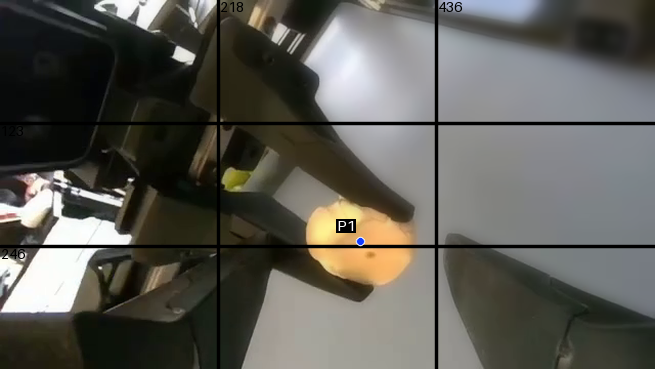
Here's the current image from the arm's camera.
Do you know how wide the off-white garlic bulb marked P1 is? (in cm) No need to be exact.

2

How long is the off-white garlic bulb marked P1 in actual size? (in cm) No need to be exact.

3

